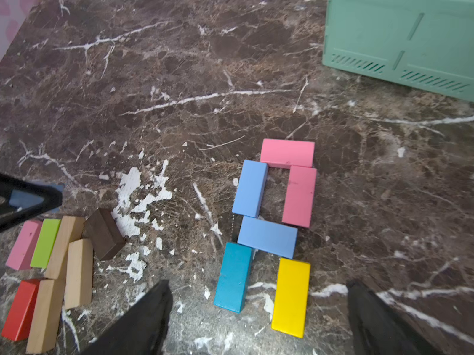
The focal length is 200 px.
How far vertically does the yellow brick located at (291, 297) sit from the gripper's forward line, in the gripper's own frame in centimeters? Round it.
=> down by 10
Is the pink top bar left or right of the gripper, and by how much in centimeters? Round it.
=> right by 3
Distance of the mint-green slotted file holder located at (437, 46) from the gripper fingertips in centimeters? Round it.
=> 25
How far forward of the tool tip is the green brick located at (45, 243), along the tool axis in centimeters? Round it.
=> 14
Is the light blue crossbar less than 20 centimetres from the gripper's fingertips? Yes or no?
=> Yes
How far laterally do the gripper fingers have to travel to be aligned with the pink brick located at (24, 244) in centimeters? Round it.
=> left by 33
How far must the fingertips go to be at the teal brick located at (233, 277) in centimeters? Round it.
=> 13
